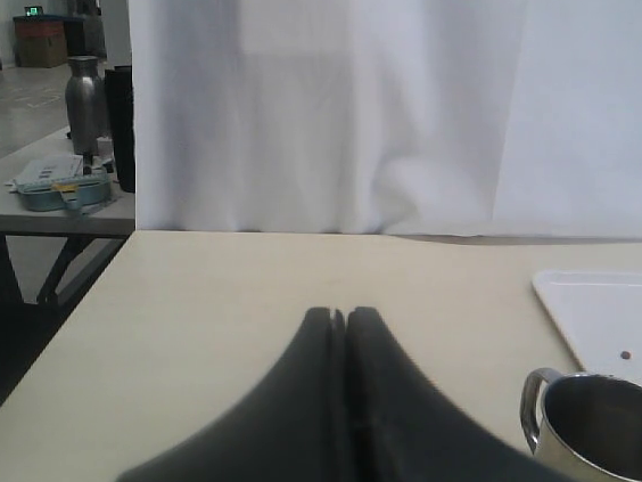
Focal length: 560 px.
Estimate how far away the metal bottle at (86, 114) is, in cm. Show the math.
Actual size ≈ 17.8 cm
Edges: (81, 55), (90, 152)
Size in pixels = √((90 - 81)² + (152 - 55)²) = 97 px
Depth = focal length × actual size / size in pixels = 560 × 17.8 / 97 = 102.8 cm
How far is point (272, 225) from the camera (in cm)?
72.5
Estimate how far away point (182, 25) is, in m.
0.62
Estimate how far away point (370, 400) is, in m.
0.08
